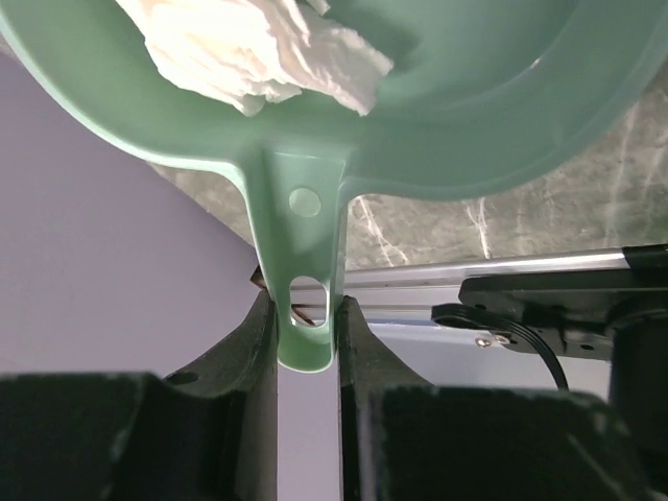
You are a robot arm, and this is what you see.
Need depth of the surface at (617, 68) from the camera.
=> about 7.7 centimetres
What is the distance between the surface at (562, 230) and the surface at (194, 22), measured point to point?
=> about 15.0 centimetres
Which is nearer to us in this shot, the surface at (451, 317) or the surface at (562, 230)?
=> the surface at (562, 230)
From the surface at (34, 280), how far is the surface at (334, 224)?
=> about 24.3 centimetres
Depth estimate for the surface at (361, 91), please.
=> about 10.0 centimetres
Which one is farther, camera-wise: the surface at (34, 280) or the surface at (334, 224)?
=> the surface at (34, 280)
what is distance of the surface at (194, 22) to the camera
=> about 8.8 centimetres
